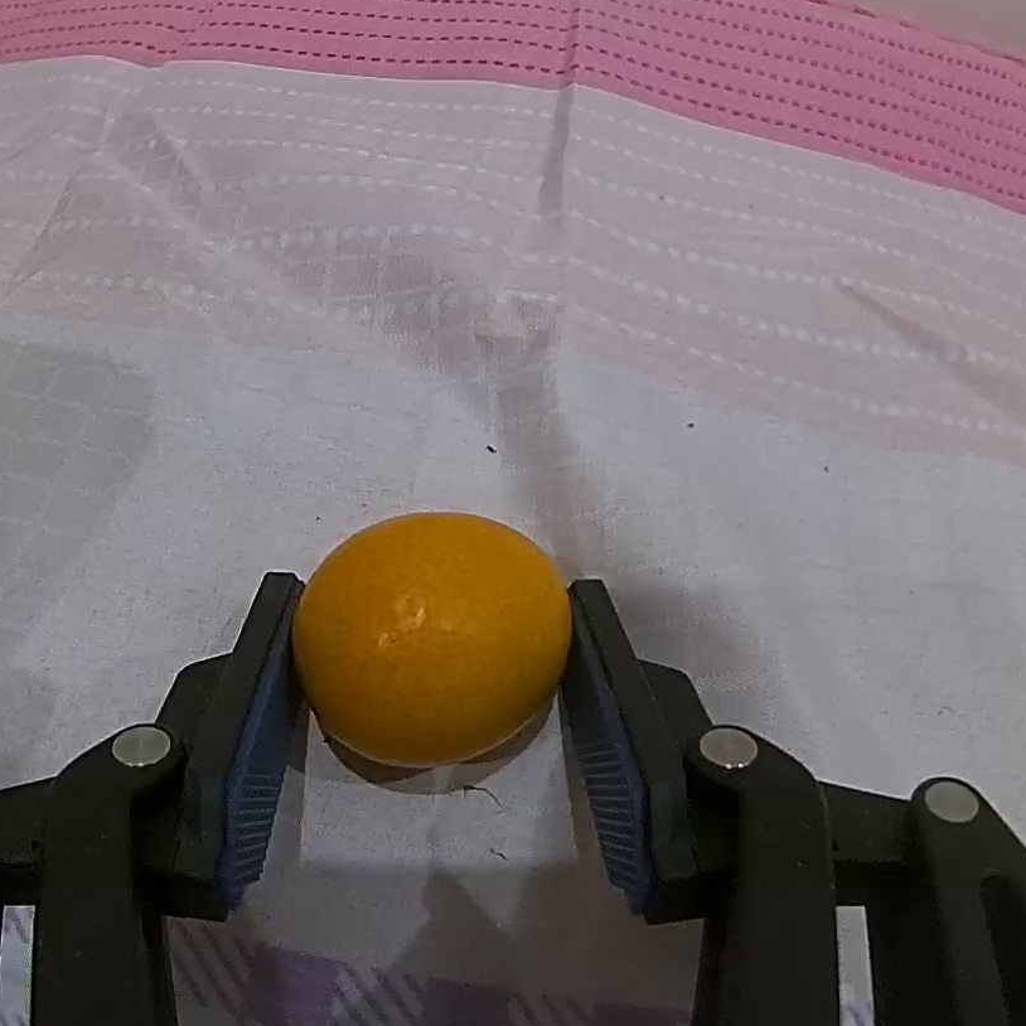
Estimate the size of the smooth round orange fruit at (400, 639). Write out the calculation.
True size ≈ 3.7 cm
Endpoints: (293, 639), (569, 639)
Size in pixels = 569 - 293 = 276 px
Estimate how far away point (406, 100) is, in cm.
23.1
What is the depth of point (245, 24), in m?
0.271
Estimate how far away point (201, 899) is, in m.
0.063
